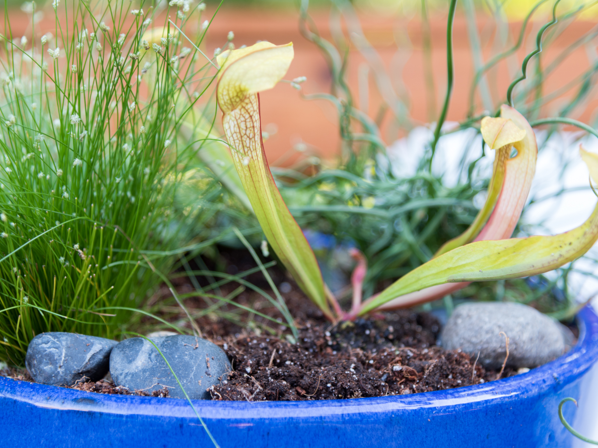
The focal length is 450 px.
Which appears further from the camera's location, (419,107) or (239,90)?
(419,107)

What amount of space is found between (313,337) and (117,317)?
180 mm

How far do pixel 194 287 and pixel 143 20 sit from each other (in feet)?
1.18

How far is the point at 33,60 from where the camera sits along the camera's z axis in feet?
0.98

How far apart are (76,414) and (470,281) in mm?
276

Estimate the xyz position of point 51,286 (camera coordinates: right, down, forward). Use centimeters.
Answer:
(-19, 5, 36)

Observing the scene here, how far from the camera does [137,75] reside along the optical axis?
0.32 m

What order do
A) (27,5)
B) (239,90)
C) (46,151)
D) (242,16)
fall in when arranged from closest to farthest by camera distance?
1. (239,90)
2. (27,5)
3. (46,151)
4. (242,16)

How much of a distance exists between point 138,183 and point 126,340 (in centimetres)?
13

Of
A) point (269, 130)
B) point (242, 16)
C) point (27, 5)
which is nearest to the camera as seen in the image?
point (27, 5)

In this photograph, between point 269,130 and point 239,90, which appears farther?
point 269,130

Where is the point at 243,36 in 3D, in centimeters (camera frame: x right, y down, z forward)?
(-15, -49, 119)

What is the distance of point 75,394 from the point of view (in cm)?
29

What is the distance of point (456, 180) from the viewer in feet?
1.97

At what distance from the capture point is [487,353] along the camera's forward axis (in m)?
0.40

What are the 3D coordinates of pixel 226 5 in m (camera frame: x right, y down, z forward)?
(-0.31, -0.92, 1.92)

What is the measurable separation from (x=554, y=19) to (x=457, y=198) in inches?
9.8

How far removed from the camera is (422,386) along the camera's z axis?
0.34 metres

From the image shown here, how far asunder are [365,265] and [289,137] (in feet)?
2.62

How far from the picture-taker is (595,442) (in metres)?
0.29

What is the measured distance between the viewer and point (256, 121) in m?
0.32

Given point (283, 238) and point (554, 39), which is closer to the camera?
point (283, 238)

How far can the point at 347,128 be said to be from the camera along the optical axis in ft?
1.88
